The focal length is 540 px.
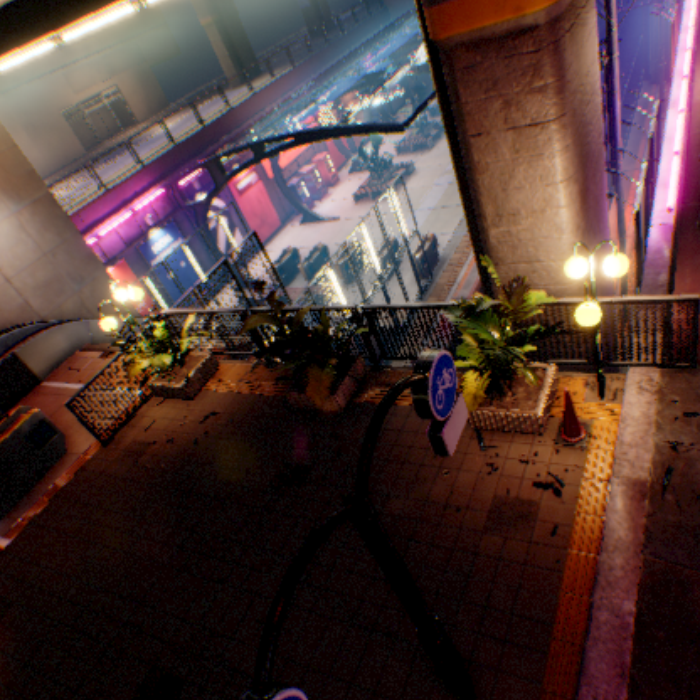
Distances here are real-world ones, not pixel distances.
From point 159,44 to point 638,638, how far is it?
2360 inches

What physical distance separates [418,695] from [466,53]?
7.16m

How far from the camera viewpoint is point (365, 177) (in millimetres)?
37376

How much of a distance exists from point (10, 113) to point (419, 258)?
3567cm

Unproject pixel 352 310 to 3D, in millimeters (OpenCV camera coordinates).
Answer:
(71, -634, 8966)

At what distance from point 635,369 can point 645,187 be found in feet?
27.9

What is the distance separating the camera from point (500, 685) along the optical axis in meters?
5.00

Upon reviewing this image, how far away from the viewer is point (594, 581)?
5376 millimetres

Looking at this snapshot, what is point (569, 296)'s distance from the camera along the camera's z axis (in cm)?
801

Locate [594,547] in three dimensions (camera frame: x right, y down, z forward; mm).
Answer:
(2718, 2193, 5685)

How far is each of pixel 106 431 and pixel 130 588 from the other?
3800 millimetres

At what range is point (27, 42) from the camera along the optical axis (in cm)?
1056

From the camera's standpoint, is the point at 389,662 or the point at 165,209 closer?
the point at 389,662

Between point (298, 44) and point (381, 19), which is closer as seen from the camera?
point (381, 19)

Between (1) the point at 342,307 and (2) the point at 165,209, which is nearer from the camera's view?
(1) the point at 342,307

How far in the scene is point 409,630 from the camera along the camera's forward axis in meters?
5.75

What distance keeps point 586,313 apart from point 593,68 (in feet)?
13.9

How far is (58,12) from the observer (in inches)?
386

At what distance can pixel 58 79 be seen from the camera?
44.6 meters

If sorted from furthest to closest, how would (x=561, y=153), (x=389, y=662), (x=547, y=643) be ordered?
1. (x=561, y=153)
2. (x=389, y=662)
3. (x=547, y=643)

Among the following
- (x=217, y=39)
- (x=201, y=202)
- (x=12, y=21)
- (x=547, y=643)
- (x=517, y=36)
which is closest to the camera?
(x=547, y=643)

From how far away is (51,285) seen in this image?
1881cm

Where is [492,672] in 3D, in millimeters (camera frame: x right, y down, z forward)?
(1424, 3212, 5117)
